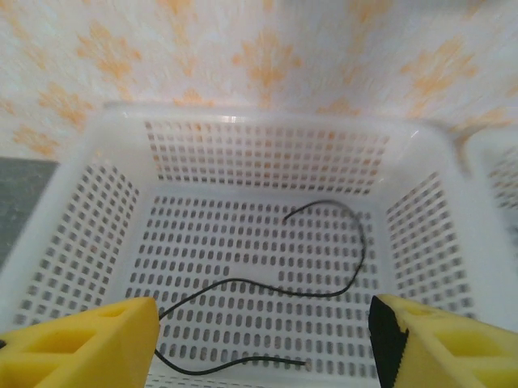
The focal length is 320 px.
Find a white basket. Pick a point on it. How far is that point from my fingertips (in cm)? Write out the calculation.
Where the fingertips would meet: pixel (259, 312), depth ≈ 9.4 cm
White basket: pixel (167, 204), depth ≈ 37.3 cm
Ahead = object depth - fingertip depth = 37.3 - 9.4 = 27.9 cm
Right of the fingertips ≈ -10.3 cm
Down from the fingertips ≈ -2.4 cm
Straight-line distance = √(ahead² + right² + down²) = √(27.9² + (-10.3)² + (-2.4)²) = 29.8 cm
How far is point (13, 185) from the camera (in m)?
0.399
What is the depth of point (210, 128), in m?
0.323
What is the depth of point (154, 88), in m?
0.309
